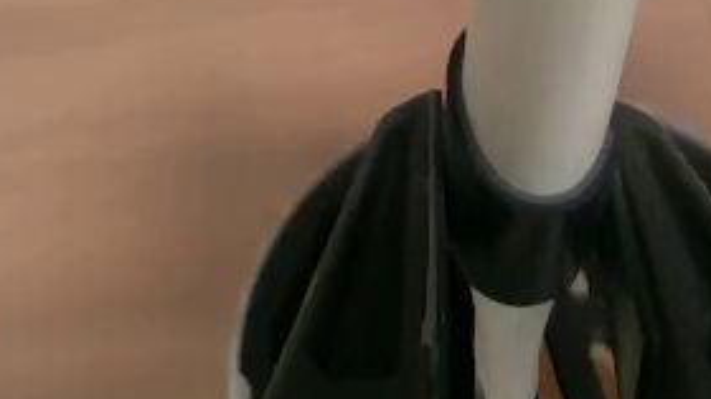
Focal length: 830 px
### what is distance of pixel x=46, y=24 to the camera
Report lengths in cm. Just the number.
52.5

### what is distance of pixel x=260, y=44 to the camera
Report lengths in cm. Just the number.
50.2

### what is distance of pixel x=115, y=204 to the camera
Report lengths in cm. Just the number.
45.2

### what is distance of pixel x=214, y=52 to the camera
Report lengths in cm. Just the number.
50.3

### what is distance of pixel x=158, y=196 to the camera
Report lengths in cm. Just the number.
45.1

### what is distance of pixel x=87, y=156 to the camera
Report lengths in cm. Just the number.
47.0

